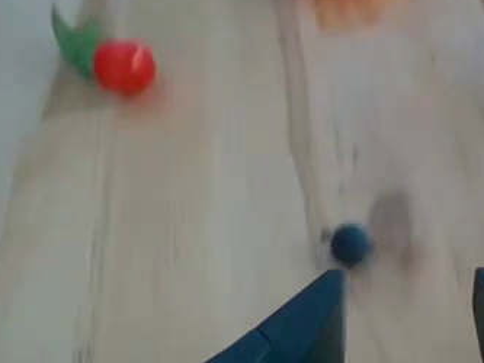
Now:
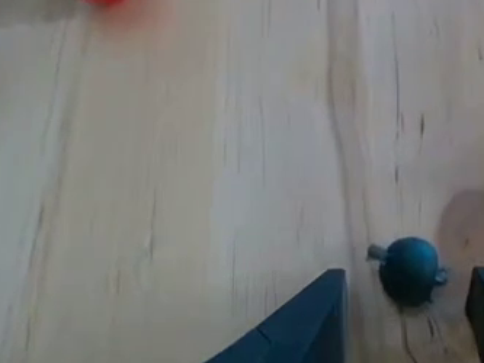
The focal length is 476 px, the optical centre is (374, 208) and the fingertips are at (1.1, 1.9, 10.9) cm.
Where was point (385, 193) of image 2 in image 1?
[333, 202]
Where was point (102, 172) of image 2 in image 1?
[136, 210]
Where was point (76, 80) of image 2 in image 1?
[112, 149]
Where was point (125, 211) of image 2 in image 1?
[155, 236]
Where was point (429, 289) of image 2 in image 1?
[364, 256]
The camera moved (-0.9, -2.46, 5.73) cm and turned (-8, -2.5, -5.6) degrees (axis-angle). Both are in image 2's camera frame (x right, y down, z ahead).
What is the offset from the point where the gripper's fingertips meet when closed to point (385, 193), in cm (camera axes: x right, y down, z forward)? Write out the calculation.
Match in image 1: (333, 202)
Lens distortion: small
With the camera's turn undone = (333, 202) rotated by (8, 2.5, 5.6) degrees = (358, 132)
Disparity in y = 132 - 193 = -61 px
Pixels from centre = 132 - 208 = -76 px
Depth = (focal length × move down - pixels from centre × move ahead) / disparity = (476 × (-2.46) - (-76) × 5.73) / (-61) = (-1170.96 - (-435.48)) / (-61) = -735.48 / (-61) = 12.1 cm
Right of the camera = (x - centre x) × depth / focal length = (385 - 374) × 12.1 / 476 = 0.3 cm
Down from the camera = (y - centre y) × depth / focal length = (193 - 208) × 12.1 / 476 = -0.4 cm
From the fingertips = (right, down, depth) - fingertips = (0.3, -0.4, 12.1) - (1.1, 1.9, 10.9) = (-0.8, -2.3, 1.2) cm
Between the fingers? no
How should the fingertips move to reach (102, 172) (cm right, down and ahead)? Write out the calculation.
Match in image 1: (136, 210)
Lens distortion: small
With the camera's turn undone = (136, 210) rotated by (8, 2.5, 5.6) degrees = (163, 122)
Disparity in x = 163 - 102 = 61 px
Pixels from centre = 163 - 374 = -211 px
Depth = (focal length × move right - pixels from centre × move ahead) / disparity = (476 × (-0.9) - (-211) × 5.73) / 61 = (-428.4 - (-1209.03)) / 61 = 780.63 / 61 = 12.8 cm
Right of the camera = (x - centre x) × depth / focal length = (102 - 374) × 12.8 / 476 = -7.3 cm
Down from the camera = (y - centre y) × depth / focal length = (172 - 208) × 12.8 / 476 = -1.0 cm
From the fingertips = (right, down, depth) - fingertips = (-7.3, -1.0, 12.8) - (1.1, 1.9, 10.9) = (-8.4, -2.9, 1.9) cm
Between the fingers? no
